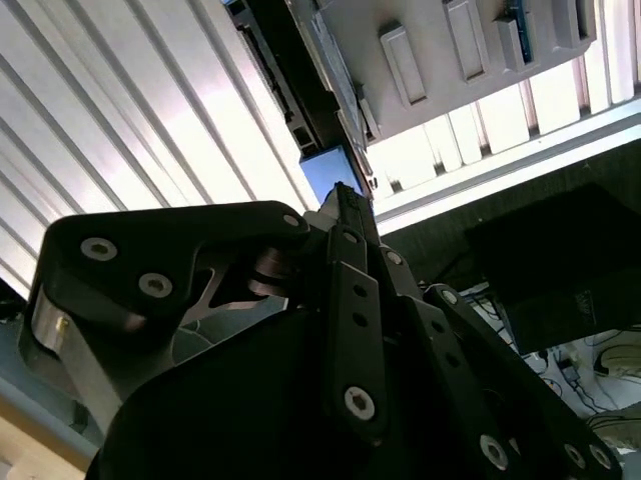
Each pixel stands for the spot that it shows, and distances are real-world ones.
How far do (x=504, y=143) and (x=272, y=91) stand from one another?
0.239 metres

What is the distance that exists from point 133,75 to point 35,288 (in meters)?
0.282

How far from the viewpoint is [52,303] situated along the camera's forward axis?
0.073 metres

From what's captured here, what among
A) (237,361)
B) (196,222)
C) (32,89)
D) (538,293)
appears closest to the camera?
(237,361)

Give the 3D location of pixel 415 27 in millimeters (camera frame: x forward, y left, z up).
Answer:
(278, -68, 149)

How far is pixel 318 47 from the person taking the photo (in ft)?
0.562

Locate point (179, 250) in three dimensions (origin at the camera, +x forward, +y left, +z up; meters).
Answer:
(0.083, 0.029, -0.003)

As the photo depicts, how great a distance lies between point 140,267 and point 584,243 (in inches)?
48.65

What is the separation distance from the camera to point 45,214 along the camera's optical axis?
0.375 metres

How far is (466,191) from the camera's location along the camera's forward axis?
352 millimetres

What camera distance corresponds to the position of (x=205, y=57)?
0.980ft

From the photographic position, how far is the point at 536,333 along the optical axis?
41.87 inches

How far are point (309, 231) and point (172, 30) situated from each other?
0.818ft

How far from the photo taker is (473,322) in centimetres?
10.8

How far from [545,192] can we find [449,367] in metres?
1.352

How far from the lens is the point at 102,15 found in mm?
285

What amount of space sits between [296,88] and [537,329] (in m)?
1.116

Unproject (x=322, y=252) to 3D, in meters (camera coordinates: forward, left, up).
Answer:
(0.113, -0.001, -0.004)

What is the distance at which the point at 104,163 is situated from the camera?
34.6 cm

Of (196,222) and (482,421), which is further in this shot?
(196,222)

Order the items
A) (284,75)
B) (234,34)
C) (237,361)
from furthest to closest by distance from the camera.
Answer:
(234,34)
(284,75)
(237,361)

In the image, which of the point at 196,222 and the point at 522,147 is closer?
the point at 196,222

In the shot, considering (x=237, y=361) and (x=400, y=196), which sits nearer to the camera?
(x=237, y=361)
